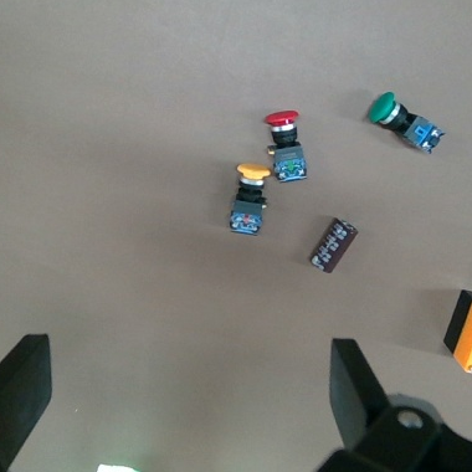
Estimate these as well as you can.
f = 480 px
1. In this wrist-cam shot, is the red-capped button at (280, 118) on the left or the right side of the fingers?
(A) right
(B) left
(A)
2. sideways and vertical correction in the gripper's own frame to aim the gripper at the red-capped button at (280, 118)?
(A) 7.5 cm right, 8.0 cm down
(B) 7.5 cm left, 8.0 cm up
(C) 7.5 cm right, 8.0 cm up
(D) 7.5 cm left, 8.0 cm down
(C)
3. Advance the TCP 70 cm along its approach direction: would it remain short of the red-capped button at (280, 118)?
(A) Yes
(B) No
(B)
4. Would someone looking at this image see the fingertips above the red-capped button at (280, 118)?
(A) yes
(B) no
(B)
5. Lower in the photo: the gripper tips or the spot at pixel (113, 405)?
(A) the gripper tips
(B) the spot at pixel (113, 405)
(B)
